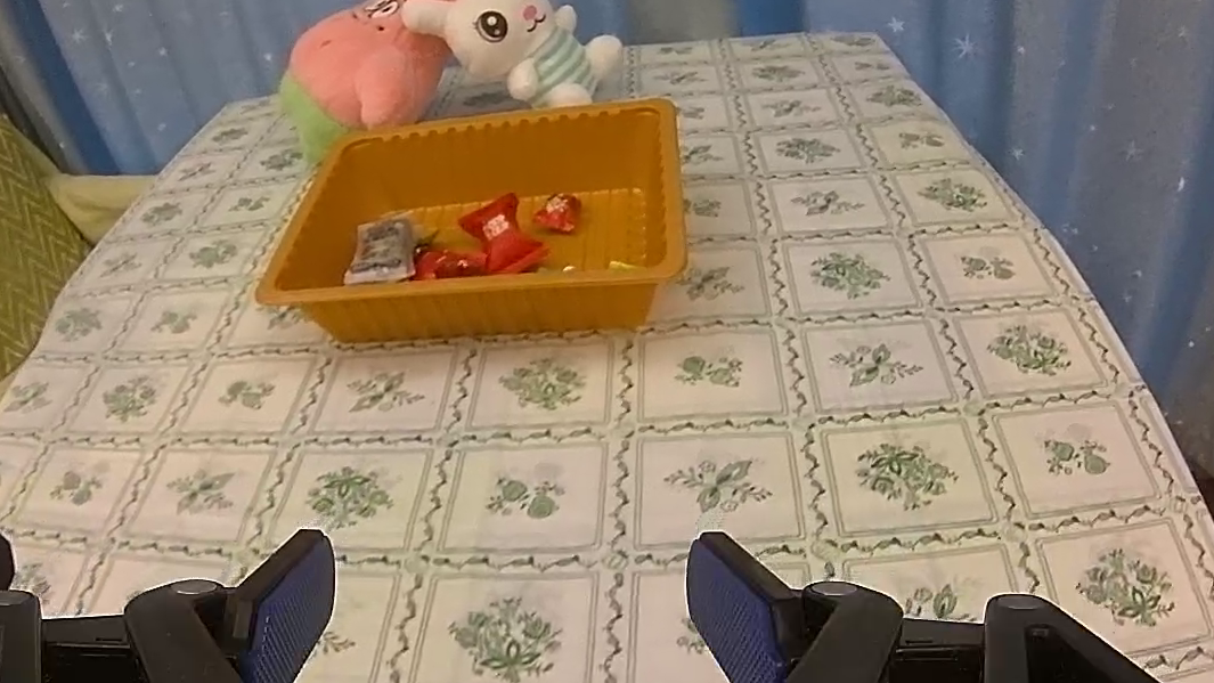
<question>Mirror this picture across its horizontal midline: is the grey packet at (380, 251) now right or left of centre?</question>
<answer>left</answer>
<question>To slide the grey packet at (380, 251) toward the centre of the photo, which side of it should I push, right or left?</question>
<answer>left</answer>
